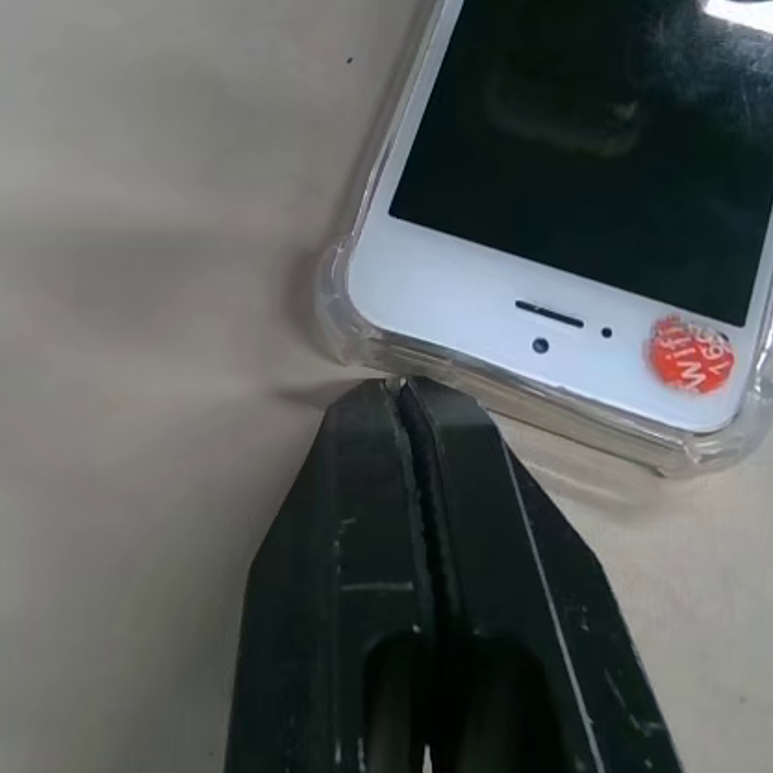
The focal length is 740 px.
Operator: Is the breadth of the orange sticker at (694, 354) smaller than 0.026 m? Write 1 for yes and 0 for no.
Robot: 1
